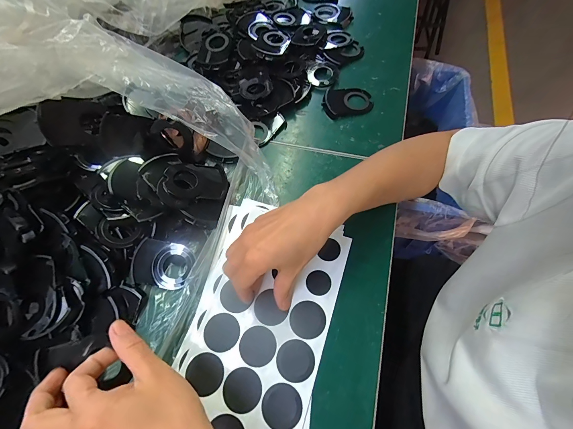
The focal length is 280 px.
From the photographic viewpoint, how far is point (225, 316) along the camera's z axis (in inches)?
12.46

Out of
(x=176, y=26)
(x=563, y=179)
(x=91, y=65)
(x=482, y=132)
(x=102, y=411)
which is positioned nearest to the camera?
(x=102, y=411)

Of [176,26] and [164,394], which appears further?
[176,26]

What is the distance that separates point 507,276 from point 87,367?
389 mm

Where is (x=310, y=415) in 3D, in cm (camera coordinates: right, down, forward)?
(2.4, 20.0, 27.6)

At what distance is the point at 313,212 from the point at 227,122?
0.19 meters

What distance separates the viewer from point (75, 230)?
1.050ft

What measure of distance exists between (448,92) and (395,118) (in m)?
0.62

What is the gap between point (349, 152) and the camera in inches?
16.19

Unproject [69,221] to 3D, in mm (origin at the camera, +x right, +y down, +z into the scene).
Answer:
(-251, 8, 320)

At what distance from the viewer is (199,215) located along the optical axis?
356 millimetres

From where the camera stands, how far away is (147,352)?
229 millimetres

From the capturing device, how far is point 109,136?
36.7 cm

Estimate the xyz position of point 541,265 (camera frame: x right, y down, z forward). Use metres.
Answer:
(0.226, 0.045, 0.246)

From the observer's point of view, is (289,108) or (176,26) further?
(176,26)

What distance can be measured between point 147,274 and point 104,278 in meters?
0.04

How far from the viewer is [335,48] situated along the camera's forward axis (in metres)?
0.49

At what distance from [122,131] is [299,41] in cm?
33.4

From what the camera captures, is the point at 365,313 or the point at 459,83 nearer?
the point at 365,313

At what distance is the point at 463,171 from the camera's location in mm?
306

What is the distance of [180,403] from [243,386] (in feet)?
0.29

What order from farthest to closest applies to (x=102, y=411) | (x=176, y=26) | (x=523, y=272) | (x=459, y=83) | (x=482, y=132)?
(x=459, y=83), (x=176, y=26), (x=482, y=132), (x=523, y=272), (x=102, y=411)

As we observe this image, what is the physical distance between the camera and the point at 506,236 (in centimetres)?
26.9
